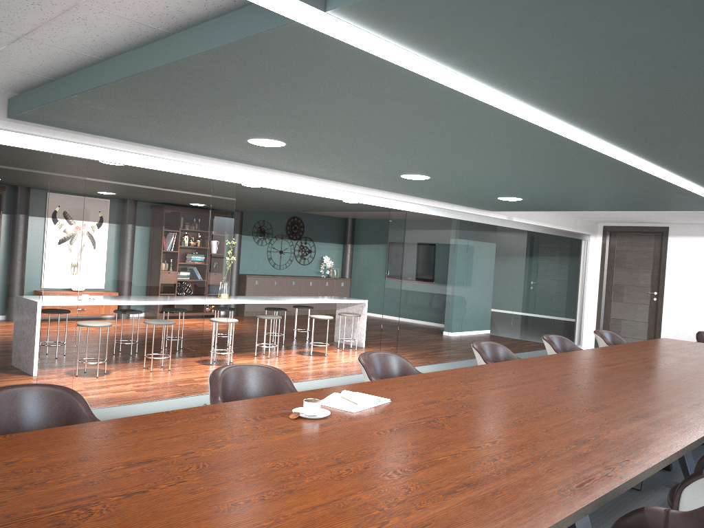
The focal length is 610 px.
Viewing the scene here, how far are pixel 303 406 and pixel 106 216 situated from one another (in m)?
2.77

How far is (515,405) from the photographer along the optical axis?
2.73 metres

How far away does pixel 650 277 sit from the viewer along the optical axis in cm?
989

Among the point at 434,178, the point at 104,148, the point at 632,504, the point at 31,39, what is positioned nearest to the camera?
the point at 31,39

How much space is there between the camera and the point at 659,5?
160 cm

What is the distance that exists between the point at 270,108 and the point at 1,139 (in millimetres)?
1983

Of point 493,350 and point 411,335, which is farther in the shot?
point 411,335

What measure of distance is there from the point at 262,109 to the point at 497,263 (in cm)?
582

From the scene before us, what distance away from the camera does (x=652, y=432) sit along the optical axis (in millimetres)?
2424

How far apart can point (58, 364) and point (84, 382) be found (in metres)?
0.24

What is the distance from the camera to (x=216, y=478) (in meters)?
1.62

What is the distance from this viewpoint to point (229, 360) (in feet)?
23.6

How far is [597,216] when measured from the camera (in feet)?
30.3

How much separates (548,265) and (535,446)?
769cm

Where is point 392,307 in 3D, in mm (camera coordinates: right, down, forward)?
(447, 485, 6780)

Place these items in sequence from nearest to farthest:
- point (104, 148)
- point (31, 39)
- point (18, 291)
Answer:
point (31, 39), point (18, 291), point (104, 148)

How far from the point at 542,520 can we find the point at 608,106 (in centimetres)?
181

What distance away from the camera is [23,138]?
396cm

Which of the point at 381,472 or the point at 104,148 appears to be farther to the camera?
the point at 104,148

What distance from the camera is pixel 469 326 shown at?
7914 millimetres

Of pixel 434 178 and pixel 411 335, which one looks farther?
pixel 411 335

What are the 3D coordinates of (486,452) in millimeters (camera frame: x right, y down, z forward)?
(444, 621, 2014)

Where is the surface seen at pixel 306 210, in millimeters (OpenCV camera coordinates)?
(-748, -885, 10122)
